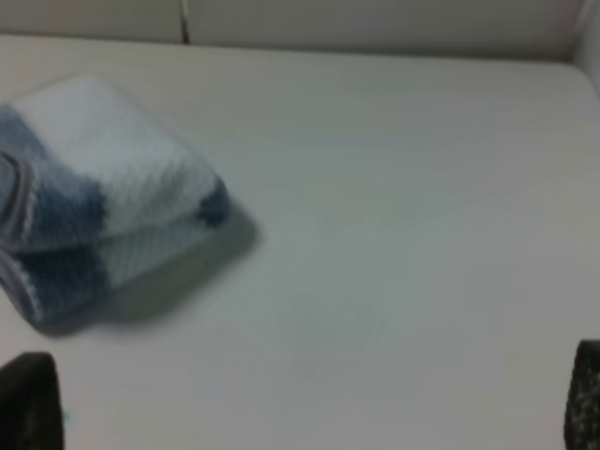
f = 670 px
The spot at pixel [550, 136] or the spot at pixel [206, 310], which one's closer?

spot at pixel [206, 310]

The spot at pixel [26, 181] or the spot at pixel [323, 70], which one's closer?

spot at pixel [26, 181]

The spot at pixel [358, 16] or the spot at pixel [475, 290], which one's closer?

spot at pixel [475, 290]

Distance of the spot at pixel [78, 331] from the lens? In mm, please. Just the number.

437

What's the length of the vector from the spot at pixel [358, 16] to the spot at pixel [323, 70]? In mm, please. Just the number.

63

